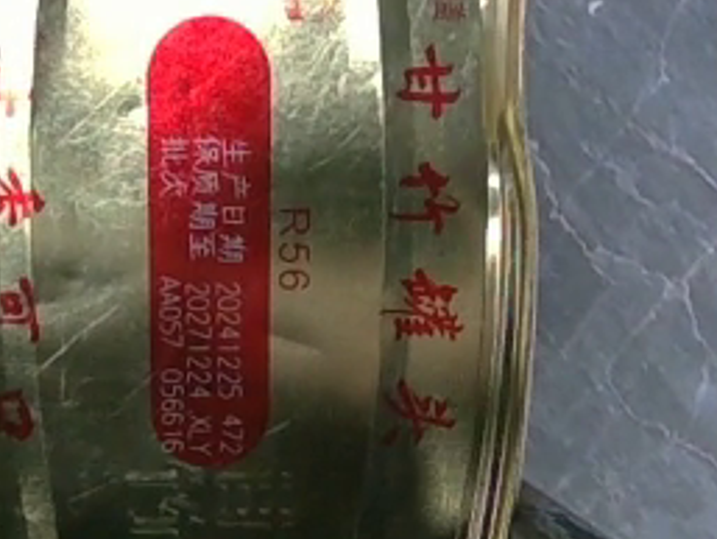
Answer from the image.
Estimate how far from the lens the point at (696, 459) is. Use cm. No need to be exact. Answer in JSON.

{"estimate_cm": 18}

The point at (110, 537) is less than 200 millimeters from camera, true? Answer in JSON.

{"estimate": true}

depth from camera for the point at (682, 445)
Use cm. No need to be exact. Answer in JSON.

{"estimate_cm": 17}

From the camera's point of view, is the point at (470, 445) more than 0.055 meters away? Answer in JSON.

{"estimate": true}

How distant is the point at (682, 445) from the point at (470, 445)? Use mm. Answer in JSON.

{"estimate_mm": 66}

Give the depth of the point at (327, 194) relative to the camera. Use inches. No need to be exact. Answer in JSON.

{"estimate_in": 5}

